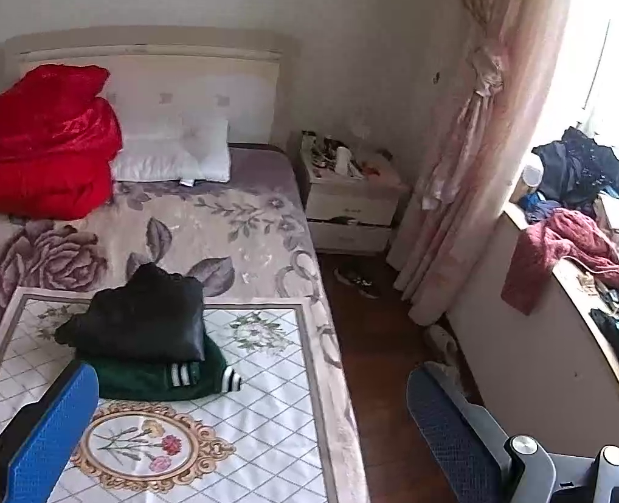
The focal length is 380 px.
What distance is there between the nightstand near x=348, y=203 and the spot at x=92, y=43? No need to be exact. ~1.5 m
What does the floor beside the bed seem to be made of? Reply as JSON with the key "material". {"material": "wood"}
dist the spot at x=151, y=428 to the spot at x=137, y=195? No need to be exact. ~0.9 m
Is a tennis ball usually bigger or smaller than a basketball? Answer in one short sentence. A tennis ball is smaller than a basketball.
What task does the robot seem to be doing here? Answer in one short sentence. It seems to be tidying or handling the clothes on the bed.
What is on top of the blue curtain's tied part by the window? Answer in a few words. The curtain is pink, not blue.
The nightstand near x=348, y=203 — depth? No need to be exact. ~1.9 m
